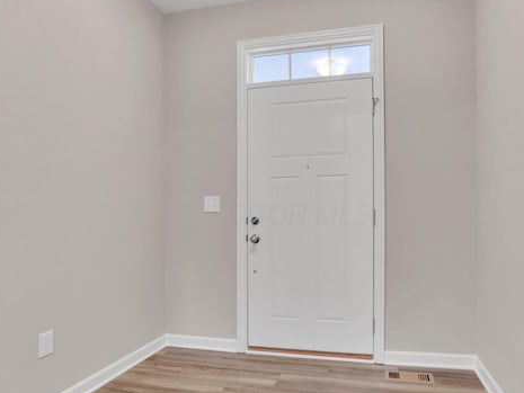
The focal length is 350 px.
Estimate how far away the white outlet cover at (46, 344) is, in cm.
193.8
